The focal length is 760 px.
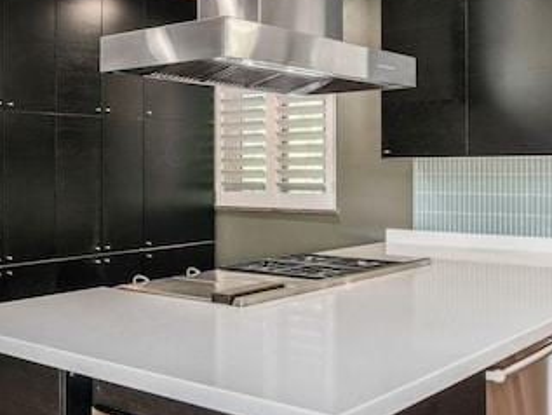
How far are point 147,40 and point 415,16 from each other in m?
1.68

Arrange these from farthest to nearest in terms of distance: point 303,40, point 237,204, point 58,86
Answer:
point 237,204 > point 58,86 > point 303,40

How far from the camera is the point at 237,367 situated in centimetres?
151

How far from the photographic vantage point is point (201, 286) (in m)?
2.41

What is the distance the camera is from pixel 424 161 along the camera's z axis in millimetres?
3871

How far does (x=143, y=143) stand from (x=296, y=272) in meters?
1.83

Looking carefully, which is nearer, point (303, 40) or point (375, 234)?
point (303, 40)

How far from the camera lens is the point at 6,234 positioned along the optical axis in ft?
11.9

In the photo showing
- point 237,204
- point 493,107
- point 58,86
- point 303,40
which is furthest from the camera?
point 237,204

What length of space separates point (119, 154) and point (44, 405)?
8.36 feet

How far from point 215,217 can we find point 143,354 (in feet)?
10.3

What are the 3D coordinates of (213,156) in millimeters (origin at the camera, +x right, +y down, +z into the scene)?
(-390, -323, 4700)

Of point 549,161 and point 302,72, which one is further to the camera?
point 549,161

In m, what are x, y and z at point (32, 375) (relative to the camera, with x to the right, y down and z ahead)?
(-0.55, 0.37, 1.73)

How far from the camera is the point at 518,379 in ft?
6.42

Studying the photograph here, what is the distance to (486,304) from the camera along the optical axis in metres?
2.19

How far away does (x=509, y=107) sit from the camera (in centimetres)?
321

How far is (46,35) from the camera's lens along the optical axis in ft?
12.3

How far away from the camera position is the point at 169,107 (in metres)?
4.41

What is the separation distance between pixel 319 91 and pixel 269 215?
163 centimetres

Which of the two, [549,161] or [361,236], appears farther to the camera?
[361,236]

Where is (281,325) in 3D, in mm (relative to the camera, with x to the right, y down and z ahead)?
(13, 290, 1906)

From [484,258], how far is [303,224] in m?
1.37
